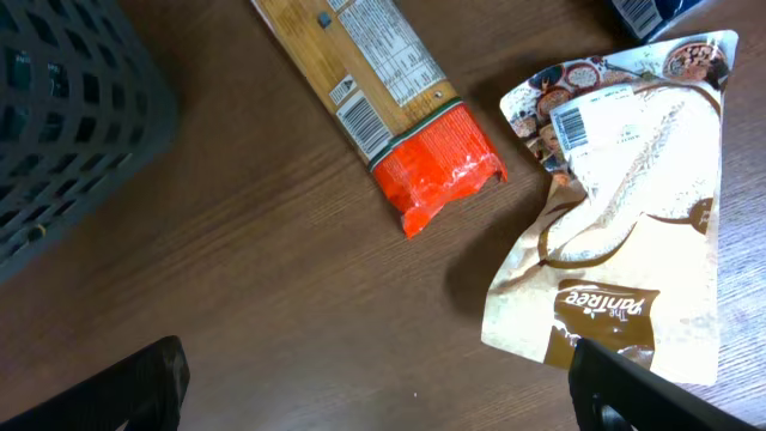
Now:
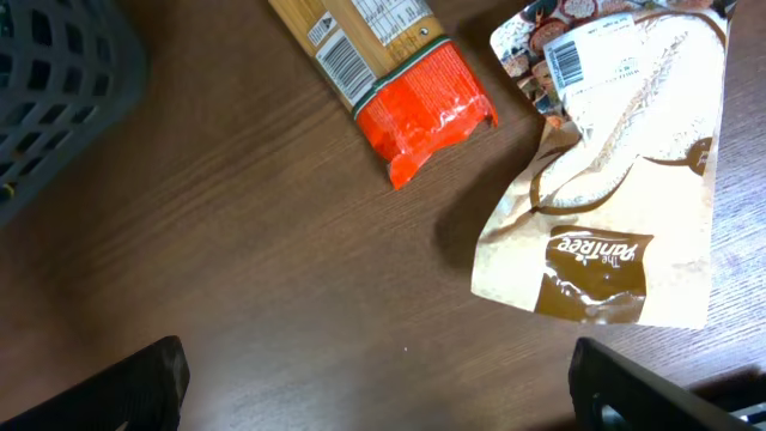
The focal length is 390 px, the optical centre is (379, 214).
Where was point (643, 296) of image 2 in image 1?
[651, 350]
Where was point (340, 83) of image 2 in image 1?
[358, 139]
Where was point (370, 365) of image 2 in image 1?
[379, 410]
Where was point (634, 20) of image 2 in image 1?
[634, 91]
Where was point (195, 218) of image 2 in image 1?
[214, 259]
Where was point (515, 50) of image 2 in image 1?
[523, 113]
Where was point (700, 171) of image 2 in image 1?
[703, 230]
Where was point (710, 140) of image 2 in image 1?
[711, 200]
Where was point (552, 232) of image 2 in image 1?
[560, 286]
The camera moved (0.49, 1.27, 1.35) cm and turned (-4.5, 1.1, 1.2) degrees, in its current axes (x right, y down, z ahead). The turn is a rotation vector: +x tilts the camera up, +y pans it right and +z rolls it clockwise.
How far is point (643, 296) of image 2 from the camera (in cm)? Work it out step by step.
In image 1: (651, 350)
Lens distortion: small
Corrected for the turn = (651, 350) rotated by (4.5, -1.1, -1.2) degrees = (636, 310)
Shift in y = 310 − 296 = 14 px
Pixels from centre = 310 − 214 = 96 px
Depth = (focal length × move down − pixels from centre × move ahead) ÷ shift = (390 × 1.27 − 96 × 1.35) ÷ 14 = (495.3 − 129.6) ÷ 14 = 365.7 ÷ 14 = 26.1 cm
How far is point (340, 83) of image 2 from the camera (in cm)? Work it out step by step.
In image 1: (358, 139)
Lens distortion: small
Corrected for the turn = (358, 139) rotated by (4.5, -1.1, -1.2) degrees = (348, 107)
Shift in y = 107 − 83 = 24 px
Pixels from centre = 107 − 214 = -107 px
Depth = (focal length × move down − pixels from centre × move ahead) ÷ shift = (390 × 1.27 − (-107) × 1.35) ÷ 24 = (495.3 − (-144.45)) ÷ 24 = 639.75 ÷ 24 = 26.7 cm
